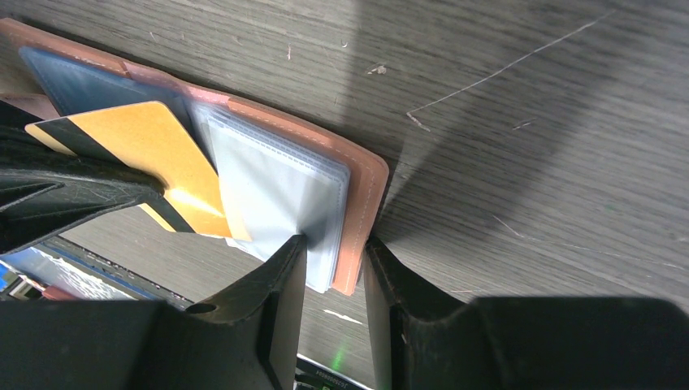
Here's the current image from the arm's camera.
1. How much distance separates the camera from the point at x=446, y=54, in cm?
8.1 cm
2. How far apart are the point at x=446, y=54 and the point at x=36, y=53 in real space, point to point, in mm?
147 mm
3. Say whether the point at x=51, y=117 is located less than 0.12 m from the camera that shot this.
no
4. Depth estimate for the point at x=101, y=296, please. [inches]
23.0 in
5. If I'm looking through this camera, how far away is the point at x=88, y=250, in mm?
404 mm
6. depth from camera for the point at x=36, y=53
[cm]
12.9 cm
